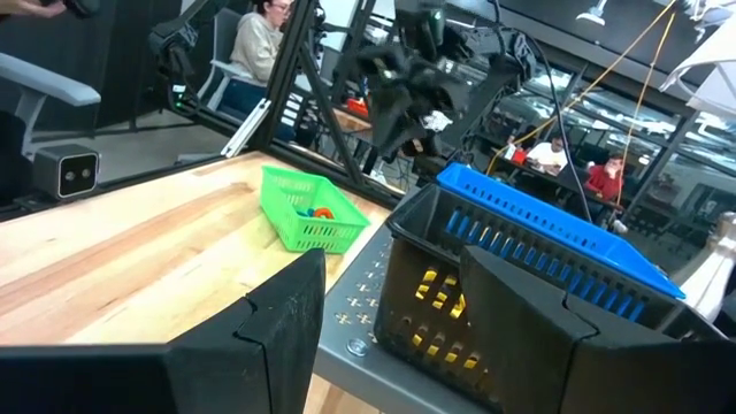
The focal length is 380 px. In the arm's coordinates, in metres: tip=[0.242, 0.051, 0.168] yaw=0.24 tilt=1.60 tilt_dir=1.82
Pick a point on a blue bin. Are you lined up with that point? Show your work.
Blue bin: at (627, 257)
Going straight down, the gripper lands: below the image
Gap right in the image ≈ 0.196 m
Gap up in the image ≈ 0.152 m
Image right, in the arm's axes = (cos(yaw), sin(yaw)) = (cos(0.24), sin(0.24)) = (0.971, 0.238)
Image up, in the arm's axes = (-sin(yaw), cos(yaw)) = (-0.238, 0.971)
Move = gap right × image right + gap up × image up = 0.196 × (0.971, 0.238) + 0.152 × (-0.238, 0.971) = (0.154, 0.194) m
New position = tip + move = (0.242, 0.051) + (0.154, 0.194) = (0.396, 0.245) m
Distance to move = √(0.154² + 0.194²) = 0.248 m
Lined up (within 0.02 m)? 0.248 ≥ 0.02, so no
